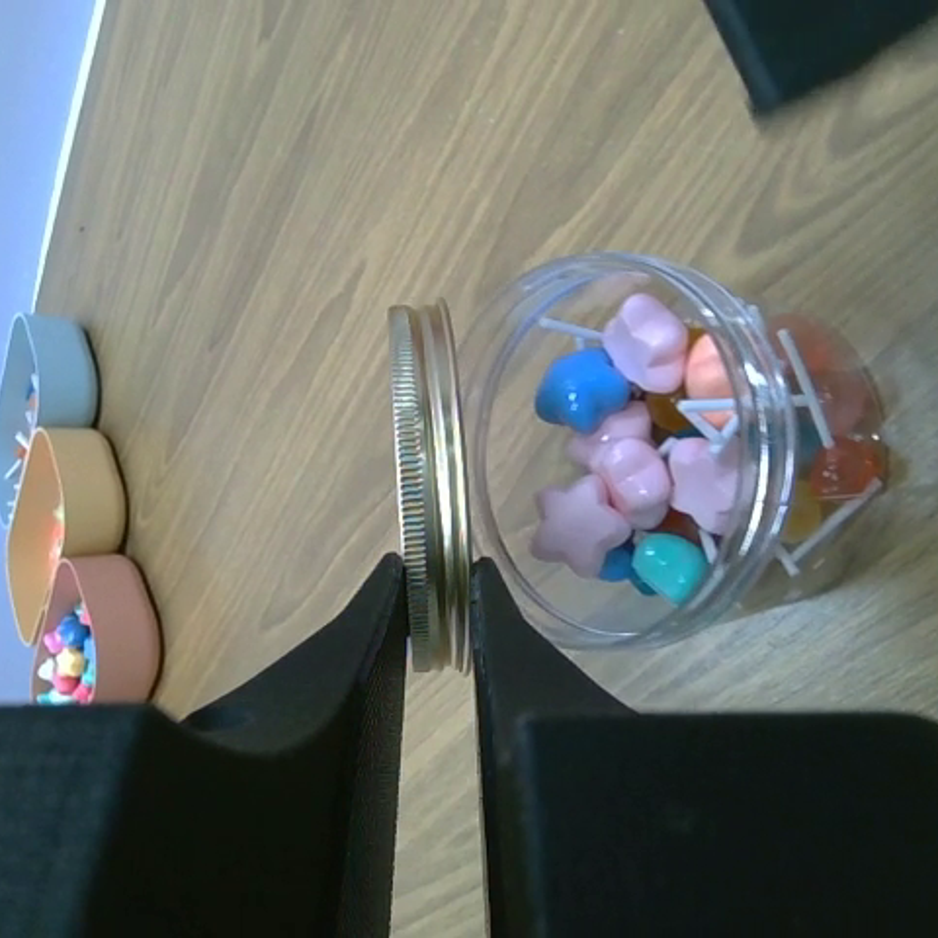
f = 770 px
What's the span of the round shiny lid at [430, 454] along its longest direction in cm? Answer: Approx. 6.8 centimeters
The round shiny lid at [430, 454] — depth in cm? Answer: Approx. 13.6 centimeters
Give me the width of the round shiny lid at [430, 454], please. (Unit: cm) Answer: Approx. 1.2 centimeters
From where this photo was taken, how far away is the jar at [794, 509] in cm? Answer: Approx. 17.0 centimeters
